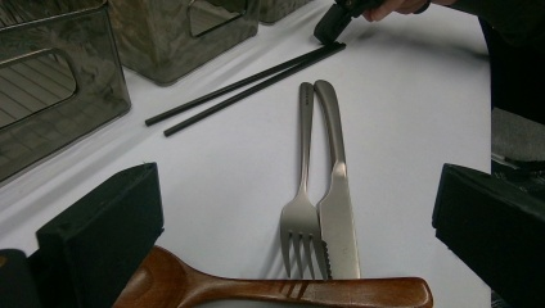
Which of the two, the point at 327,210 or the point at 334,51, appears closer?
the point at 327,210

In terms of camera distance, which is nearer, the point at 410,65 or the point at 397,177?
the point at 397,177

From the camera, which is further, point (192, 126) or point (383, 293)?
point (192, 126)

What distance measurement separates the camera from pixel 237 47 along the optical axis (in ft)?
0.994

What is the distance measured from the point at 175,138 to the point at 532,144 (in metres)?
1.622

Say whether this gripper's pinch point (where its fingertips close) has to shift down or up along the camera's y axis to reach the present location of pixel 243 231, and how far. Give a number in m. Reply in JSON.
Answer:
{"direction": "down", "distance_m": 0.037}

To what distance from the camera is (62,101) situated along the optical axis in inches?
6.51

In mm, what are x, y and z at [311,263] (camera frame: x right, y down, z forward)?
(21, 59, 149)

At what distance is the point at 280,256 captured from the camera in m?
0.153

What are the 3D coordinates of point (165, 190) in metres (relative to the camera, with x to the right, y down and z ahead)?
(-0.066, 0.022, 0.171)

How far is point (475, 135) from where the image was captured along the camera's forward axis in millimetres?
251

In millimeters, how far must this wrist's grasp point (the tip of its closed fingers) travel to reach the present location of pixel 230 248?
67

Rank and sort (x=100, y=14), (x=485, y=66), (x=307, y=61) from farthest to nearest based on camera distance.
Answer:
(x=485, y=66)
(x=307, y=61)
(x=100, y=14)

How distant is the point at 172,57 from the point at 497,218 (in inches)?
9.09

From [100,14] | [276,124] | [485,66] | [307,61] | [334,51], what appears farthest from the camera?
[485,66]

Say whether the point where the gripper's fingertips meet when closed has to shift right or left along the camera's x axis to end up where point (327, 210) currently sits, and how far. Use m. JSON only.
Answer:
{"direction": "right", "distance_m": 0.025}

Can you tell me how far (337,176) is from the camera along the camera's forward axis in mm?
194

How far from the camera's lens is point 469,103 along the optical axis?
0.942 feet

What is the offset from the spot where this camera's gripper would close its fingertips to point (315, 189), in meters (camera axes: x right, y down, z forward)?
(0.019, 0.016, 0.074)

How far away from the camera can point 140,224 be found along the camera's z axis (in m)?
0.074

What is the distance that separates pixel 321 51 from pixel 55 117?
257 millimetres

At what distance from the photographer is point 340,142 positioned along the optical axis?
0.215 metres

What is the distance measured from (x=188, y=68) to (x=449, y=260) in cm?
24.4

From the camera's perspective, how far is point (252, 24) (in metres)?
0.309

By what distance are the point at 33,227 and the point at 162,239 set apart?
6.7 cm

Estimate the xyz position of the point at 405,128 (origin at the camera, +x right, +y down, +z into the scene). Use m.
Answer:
(0.117, -0.022, 0.245)

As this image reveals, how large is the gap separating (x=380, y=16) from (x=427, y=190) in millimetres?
200
